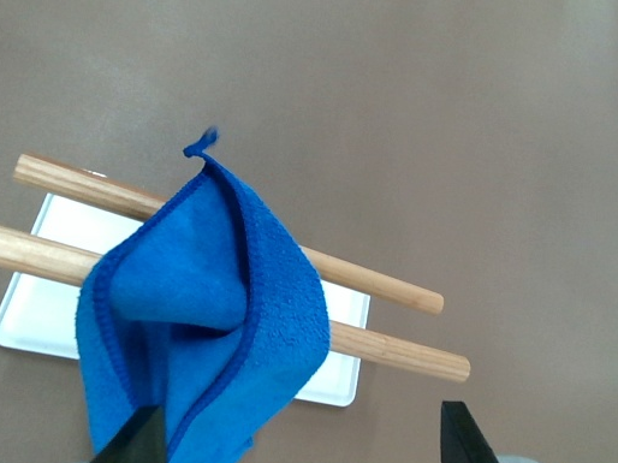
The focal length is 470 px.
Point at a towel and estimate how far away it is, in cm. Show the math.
Position in the image: (203, 315)
Edges: (86, 395), (295, 243)
Size in the image = √((295 - 86)² + (395 - 243)²) = 258 px
True size ≈ 11.2 cm
Depth = focal length × true size / size in the image = 470 × 11.2 / 258 = 20.4 cm
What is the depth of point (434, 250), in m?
0.428
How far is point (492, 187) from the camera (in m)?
0.482
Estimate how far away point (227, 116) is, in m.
0.366
